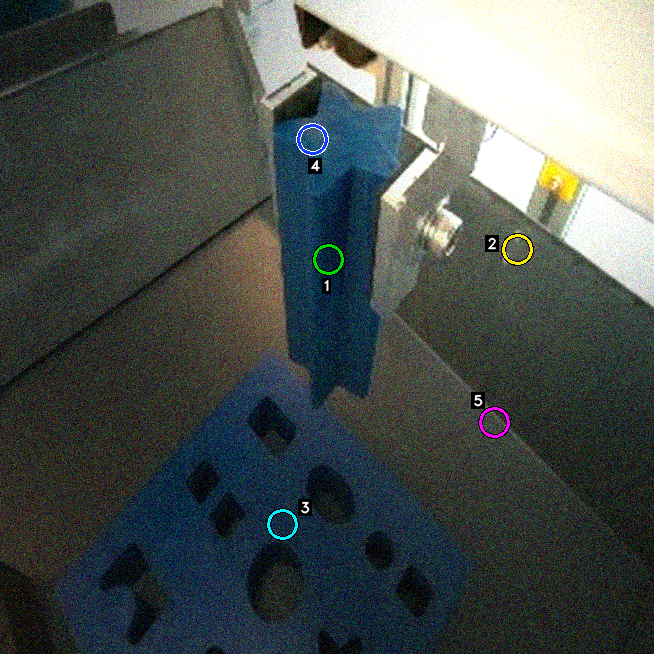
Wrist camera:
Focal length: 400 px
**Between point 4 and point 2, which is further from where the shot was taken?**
Point 2 sits farther back.

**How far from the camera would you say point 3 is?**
About 32.3 cm from the camera.

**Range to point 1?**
Looks like 12.7 cm.

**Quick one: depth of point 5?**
Somewhere near 42.0 cm.

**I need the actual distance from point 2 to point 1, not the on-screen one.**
Best guess: 28.7 cm.

